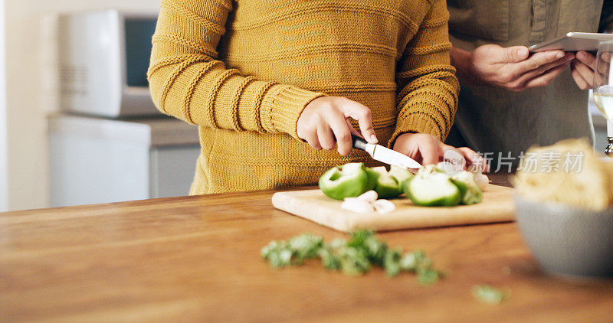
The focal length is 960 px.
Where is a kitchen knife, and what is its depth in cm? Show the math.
Position in the image: (385, 154)
Opposite edges: (351, 138), (420, 168)
Size in the image = √((420 - 351)² + (168 - 138)²) = 75 px
Real size ≈ 10.0 cm
Distance = focal length · real size / size in the image = 960 · 10.0 / 75 = 128.0 cm
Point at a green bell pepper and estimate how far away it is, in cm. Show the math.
Position in the image: (431, 188)
Opposite edges: (404, 182), (460, 195)
Size in the image = √((460 - 404)² + (195 - 182)²) = 57 px
Real size ≈ 6.6 cm
Distance = focal length · real size / size in the image = 960 · 6.6 / 57 = 111.2 cm
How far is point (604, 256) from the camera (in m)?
0.886
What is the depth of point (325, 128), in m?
1.295
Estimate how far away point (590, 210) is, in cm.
87.1
